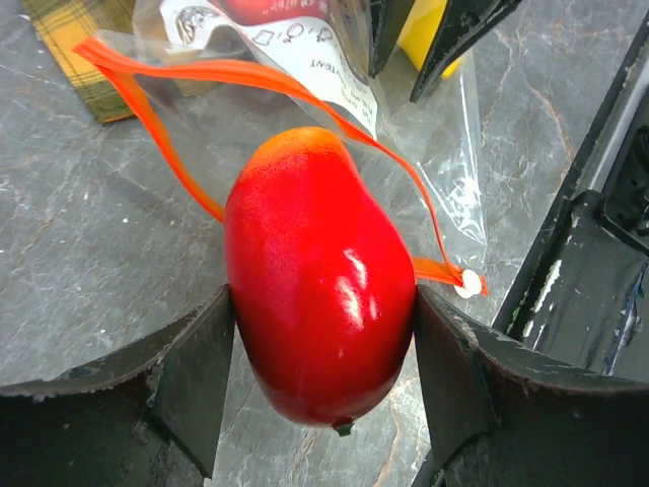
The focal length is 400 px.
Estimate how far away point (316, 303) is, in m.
0.115
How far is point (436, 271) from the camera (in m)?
0.248
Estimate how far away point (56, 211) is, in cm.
22.3
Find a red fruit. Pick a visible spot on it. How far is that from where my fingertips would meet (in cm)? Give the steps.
Where the fingertips would meet: pixel (324, 294), depth ≈ 14.9 cm
Red fruit: pixel (320, 273), depth ≈ 11.7 cm
Forward = object depth - fingertip depth = 11.7 - 14.9 = -3.2 cm
Right of the fingertips ≈ -0.1 cm
Down from the fingertips ≈ -1.0 cm
Distance = sqrt(forward^2 + right^2 + down^2) = sqrt((-3.2)^2 + (-0.1)^2 + (-1.0)^2) = 3.4 cm
